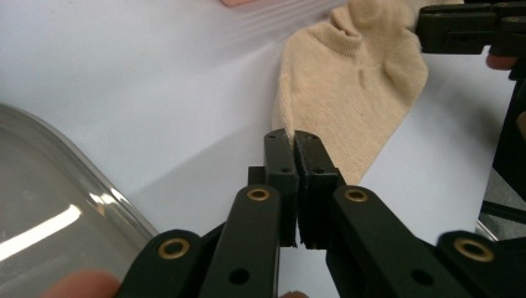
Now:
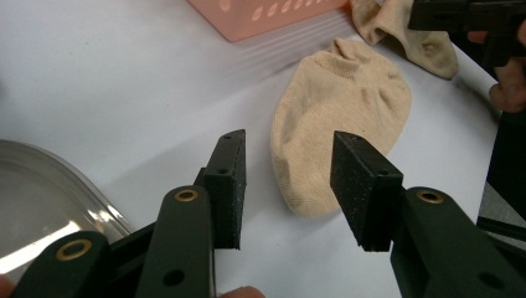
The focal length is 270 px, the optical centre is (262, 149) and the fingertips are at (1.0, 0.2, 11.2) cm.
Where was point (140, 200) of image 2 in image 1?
[135, 172]
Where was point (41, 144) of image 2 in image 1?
[23, 106]
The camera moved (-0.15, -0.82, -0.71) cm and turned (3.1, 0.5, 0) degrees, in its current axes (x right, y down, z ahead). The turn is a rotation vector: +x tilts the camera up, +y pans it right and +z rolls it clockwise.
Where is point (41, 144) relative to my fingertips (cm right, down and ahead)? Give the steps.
In image 1: (23, 106)
Lens distortion: small
With the camera's turn undone = (23, 106) rotated by (-3.1, -0.5, 0) degrees = (20, 121)
Shift in y = 121 - 144 = -23 px
Pixels from centre = 121 - 149 = -28 px
Depth = (focal length * move down - pixels from centre * move ahead) / shift = (270 * (-0.82) - (-28) * (-0.71)) / (-23) = (-221.4 - 19.88) / (-23) = -241.28 / (-23) = 10.5 cm
Right of the camera = (x - centre x) * depth / focal length = (41 - 262) * 10.5 / 270 = -8.6 cm
Down from the camera = (y - centre y) * depth / focal length = (144 - 149) * 10.5 / 270 = -0.2 cm
Offset = (right, down, depth) - fingertips = (-8.6, -0.2, 10.5) - (1.0, 0.2, 11.2) = (-9.6, -0.4, -0.7) cm
Would closing now pinch that exact spot? no
